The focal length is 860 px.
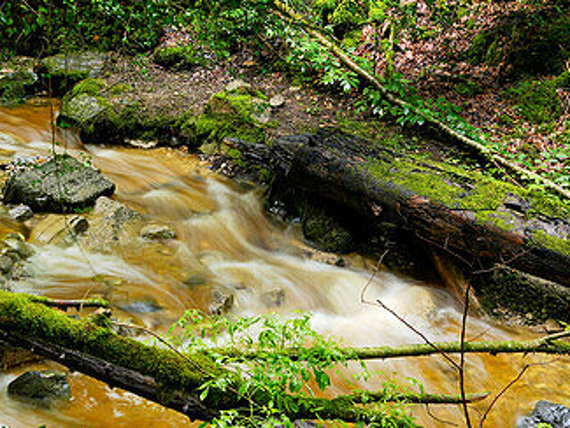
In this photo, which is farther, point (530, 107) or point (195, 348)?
point (530, 107)

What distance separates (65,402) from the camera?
20.1 feet

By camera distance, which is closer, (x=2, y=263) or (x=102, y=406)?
(x=102, y=406)

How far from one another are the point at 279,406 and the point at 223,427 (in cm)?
35

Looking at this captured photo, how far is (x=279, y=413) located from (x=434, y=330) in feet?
13.8

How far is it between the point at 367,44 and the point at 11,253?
540cm

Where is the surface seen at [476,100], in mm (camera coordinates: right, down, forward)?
(2162, -1344, 10561)

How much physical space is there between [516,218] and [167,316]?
3073mm

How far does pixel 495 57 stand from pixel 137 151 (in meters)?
4.40

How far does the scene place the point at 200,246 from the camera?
8.72m

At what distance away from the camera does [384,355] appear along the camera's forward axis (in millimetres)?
4473

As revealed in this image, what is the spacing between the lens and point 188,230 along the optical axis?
8878 millimetres

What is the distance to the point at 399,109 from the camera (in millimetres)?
9472

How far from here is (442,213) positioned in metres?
7.86

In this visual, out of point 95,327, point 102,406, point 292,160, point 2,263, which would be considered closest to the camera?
point 95,327

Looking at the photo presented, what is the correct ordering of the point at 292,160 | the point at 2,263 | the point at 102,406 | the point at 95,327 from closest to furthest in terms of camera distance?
the point at 95,327
the point at 102,406
the point at 2,263
the point at 292,160

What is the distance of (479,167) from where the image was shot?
9.14 m

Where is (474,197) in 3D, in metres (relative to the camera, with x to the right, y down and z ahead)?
(1.60, -0.16, 7.94)

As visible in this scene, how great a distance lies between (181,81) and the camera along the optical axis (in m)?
11.2

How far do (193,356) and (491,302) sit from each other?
182 inches

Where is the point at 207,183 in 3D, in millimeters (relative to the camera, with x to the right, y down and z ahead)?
(-897, -351, 9664)

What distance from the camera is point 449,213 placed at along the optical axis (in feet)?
25.7

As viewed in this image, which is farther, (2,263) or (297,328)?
(2,263)
